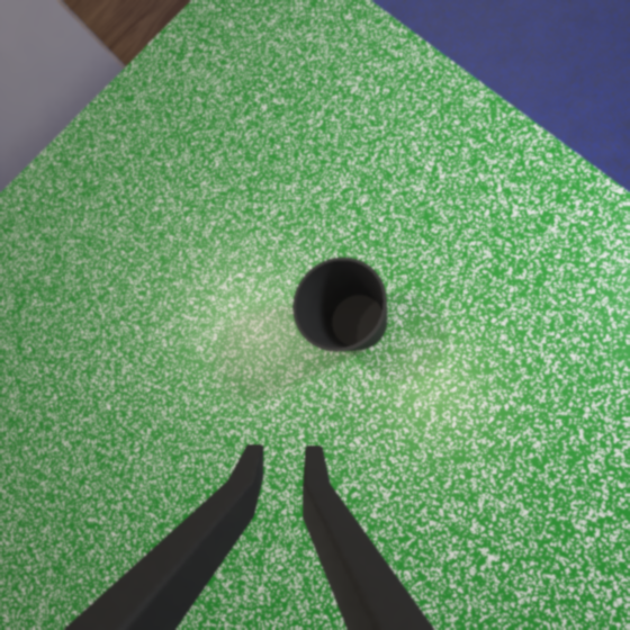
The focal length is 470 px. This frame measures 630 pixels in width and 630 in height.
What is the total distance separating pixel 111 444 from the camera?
541 mm

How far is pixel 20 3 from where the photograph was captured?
1163 millimetres

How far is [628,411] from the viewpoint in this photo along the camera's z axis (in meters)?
0.390

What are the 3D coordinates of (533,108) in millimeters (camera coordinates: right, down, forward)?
(601, -567, 1291)

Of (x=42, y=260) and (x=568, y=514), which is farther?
(x=42, y=260)

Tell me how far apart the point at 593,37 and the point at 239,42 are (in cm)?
115.7

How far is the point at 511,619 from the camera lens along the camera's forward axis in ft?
1.258

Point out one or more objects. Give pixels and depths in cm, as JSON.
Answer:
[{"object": "cup", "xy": [341, 305], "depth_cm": 48.6}]

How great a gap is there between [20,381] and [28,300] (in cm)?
10.9

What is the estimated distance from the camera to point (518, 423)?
0.414 metres

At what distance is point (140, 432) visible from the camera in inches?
20.99

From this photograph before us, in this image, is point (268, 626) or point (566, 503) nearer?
point (566, 503)

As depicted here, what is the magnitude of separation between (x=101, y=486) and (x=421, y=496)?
35.6 cm

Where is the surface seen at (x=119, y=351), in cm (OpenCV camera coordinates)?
(-23.5, 4.4, 56.7)

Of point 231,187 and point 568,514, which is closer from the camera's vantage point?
point 568,514

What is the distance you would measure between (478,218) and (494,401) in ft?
0.582

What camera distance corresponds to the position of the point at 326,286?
0.452m

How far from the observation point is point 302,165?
1.783 feet
